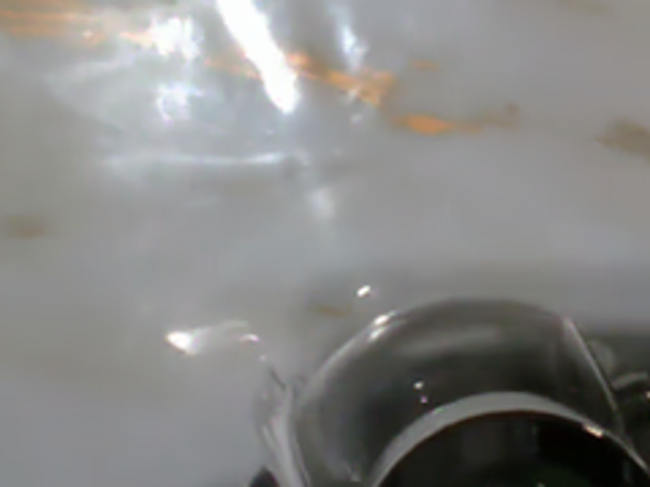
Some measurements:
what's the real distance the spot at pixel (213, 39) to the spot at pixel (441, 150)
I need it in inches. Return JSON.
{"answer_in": 2.2}
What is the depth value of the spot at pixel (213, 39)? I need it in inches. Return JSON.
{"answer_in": 10.7}
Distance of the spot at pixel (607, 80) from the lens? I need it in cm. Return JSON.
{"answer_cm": 27.4}
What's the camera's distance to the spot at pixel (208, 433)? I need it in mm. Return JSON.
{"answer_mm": 276}
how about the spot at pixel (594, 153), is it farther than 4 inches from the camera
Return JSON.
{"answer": true}
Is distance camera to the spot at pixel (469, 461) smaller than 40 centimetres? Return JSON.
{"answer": true}
